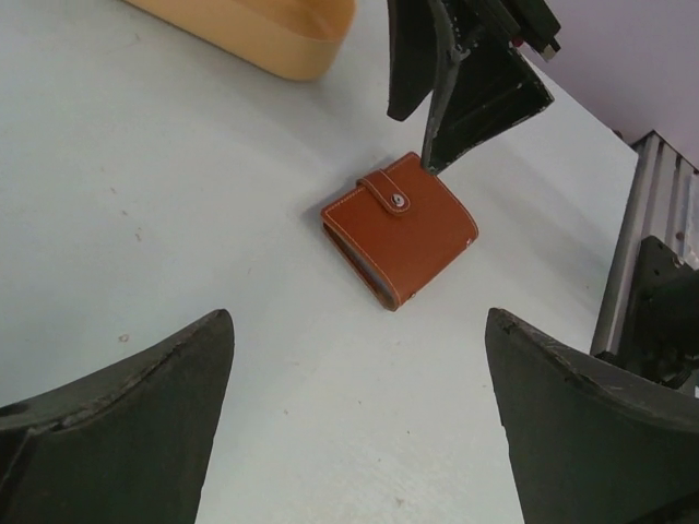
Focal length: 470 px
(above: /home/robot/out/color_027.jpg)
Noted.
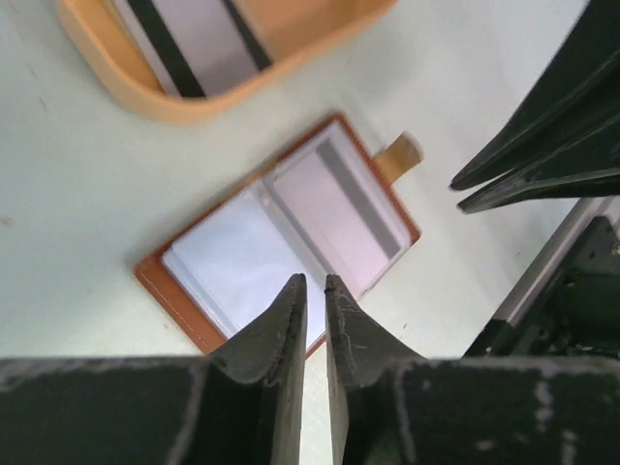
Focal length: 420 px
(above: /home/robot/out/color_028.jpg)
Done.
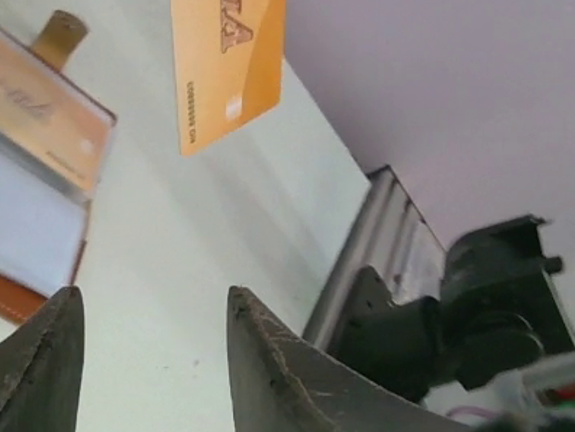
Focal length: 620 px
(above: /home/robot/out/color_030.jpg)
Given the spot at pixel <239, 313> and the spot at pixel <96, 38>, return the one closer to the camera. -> spot at pixel <239, 313>
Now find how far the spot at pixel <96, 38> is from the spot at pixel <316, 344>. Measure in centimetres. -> 25.8
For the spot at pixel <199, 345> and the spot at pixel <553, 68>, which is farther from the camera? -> spot at pixel <553, 68>
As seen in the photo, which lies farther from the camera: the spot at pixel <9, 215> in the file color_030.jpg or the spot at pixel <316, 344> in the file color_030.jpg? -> spot at pixel <316, 344> in the file color_030.jpg
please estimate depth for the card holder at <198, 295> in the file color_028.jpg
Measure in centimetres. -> 21.6
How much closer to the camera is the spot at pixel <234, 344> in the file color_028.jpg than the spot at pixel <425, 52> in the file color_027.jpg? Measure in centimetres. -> 20.7
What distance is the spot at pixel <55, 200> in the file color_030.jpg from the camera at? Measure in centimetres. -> 28.9
